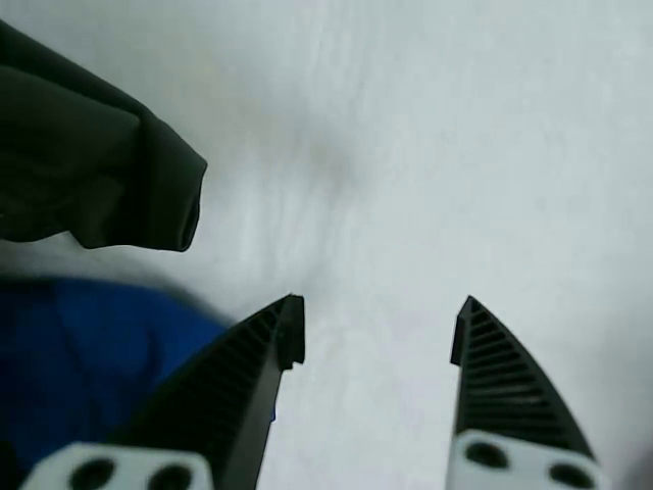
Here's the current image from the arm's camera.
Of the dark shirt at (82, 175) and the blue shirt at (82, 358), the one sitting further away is the blue shirt.
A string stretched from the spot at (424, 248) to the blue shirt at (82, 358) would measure 11.9 cm.
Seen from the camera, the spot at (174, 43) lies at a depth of 14.4 cm.
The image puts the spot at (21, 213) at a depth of 12.2 cm.
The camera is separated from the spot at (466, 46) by 14.5 cm.
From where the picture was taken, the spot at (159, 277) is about 16.8 cm away.
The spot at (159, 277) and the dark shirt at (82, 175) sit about 5.4 cm from each other.
